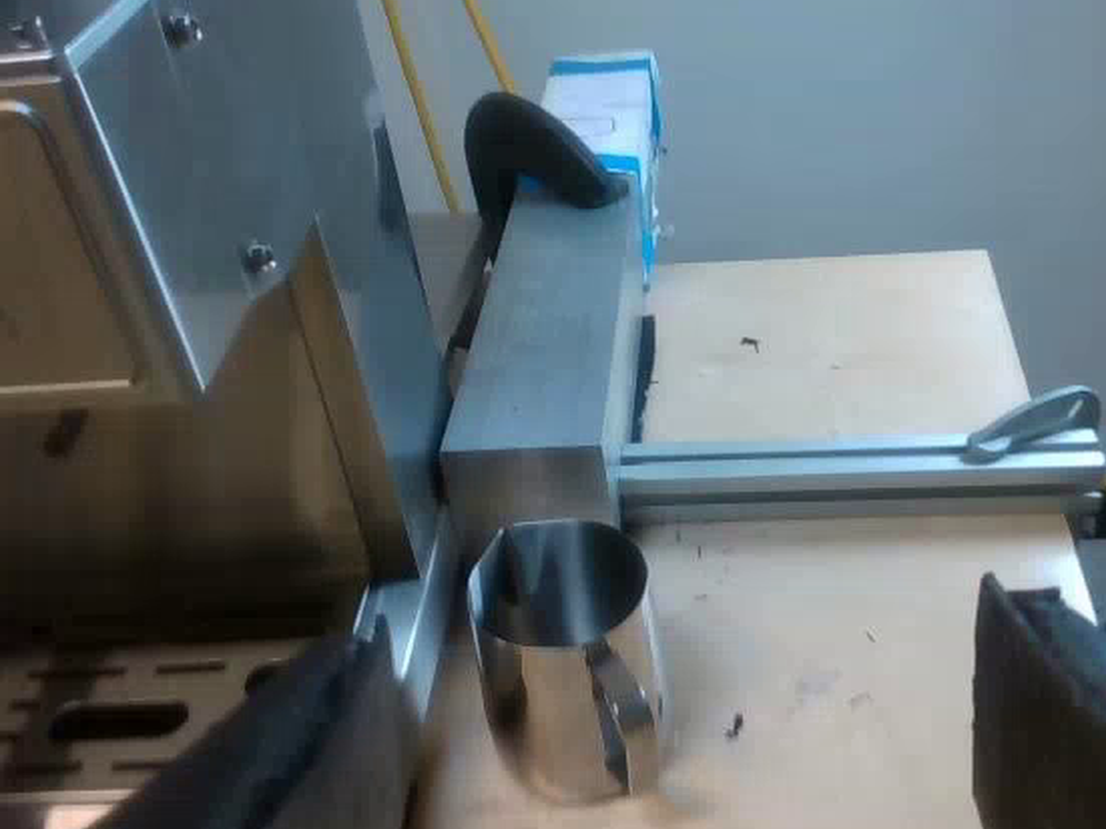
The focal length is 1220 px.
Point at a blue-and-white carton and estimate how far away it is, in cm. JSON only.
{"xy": [605, 113], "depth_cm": 87.5}
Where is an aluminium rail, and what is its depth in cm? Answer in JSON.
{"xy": [864, 474], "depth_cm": 60.6}
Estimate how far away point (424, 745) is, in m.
0.532
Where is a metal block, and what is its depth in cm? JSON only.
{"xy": [544, 336], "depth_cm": 63.8}
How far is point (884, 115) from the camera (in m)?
1.195
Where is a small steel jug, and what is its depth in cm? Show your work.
Position in the image: (569, 657)
Endpoints: (547, 523), (590, 801)
Size in the image = √((590 - 547)² + (801 - 523)²) = 281 px
Physical size ≈ 11.3 cm
Depth = focal length · physical size / size in the image = 1220 · 11.3 / 281 = 49.1 cm
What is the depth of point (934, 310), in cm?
77.2
